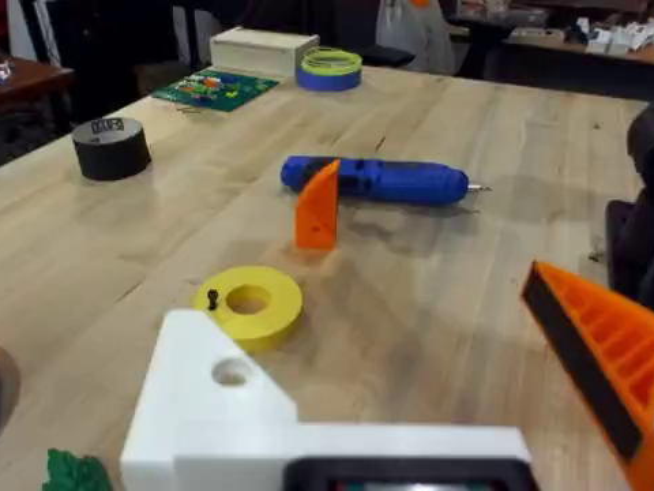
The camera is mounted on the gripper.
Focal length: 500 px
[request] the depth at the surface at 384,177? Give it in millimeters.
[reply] Approx. 545 millimeters.
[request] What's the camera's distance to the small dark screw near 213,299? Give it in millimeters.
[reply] Approx. 392 millimeters.
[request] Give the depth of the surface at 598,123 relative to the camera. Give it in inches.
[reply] Approx. 30.3 inches.
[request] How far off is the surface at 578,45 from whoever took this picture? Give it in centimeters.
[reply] Approx. 174.8 centimeters.
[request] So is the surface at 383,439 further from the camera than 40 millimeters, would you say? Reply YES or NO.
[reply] YES.
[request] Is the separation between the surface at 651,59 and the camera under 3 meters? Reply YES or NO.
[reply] YES.
